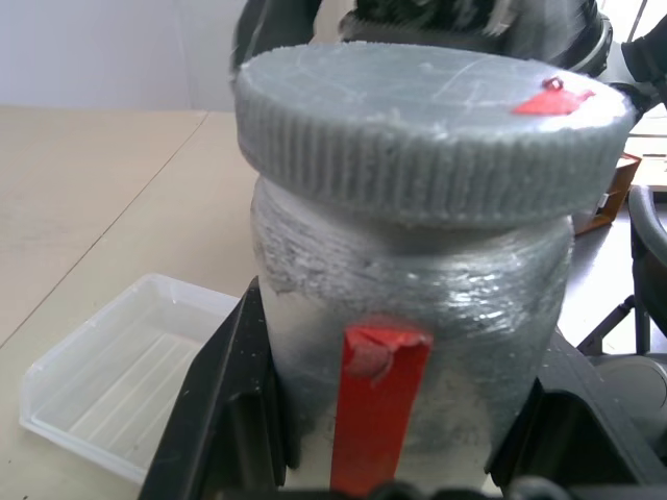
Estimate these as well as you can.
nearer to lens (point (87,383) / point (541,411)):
point (541,411)
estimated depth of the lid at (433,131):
1.9 in
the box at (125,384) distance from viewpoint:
9.8 in
